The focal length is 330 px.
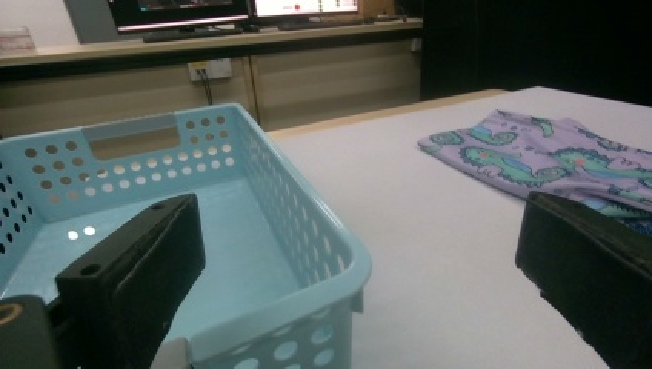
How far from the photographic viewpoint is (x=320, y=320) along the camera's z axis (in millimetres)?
121

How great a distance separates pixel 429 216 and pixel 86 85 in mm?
1361

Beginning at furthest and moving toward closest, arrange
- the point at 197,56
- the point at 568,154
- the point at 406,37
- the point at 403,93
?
the point at 403,93 → the point at 406,37 → the point at 197,56 → the point at 568,154

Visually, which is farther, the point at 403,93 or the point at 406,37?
the point at 403,93

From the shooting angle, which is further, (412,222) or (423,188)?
(423,188)

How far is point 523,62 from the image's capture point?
1247 mm

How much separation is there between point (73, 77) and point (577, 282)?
1495 millimetres

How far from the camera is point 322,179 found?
361 mm

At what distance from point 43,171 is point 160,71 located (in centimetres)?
112.4

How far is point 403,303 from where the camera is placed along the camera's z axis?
0.679 ft

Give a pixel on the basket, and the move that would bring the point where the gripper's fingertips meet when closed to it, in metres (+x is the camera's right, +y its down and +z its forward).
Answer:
(231, 231), offset (-0.090, 0.034, 0.169)

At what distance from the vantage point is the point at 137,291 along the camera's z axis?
0.210ft

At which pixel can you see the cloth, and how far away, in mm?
(554, 157), 351 mm

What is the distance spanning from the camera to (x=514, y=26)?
126.9 cm

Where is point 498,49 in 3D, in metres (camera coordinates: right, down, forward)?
(0.722, -0.555, 1.371)

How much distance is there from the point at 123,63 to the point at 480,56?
1.396 meters

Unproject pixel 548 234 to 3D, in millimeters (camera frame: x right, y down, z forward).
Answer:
(53, 12, 78)

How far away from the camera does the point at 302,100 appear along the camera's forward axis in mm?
1635

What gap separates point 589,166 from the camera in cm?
32.8
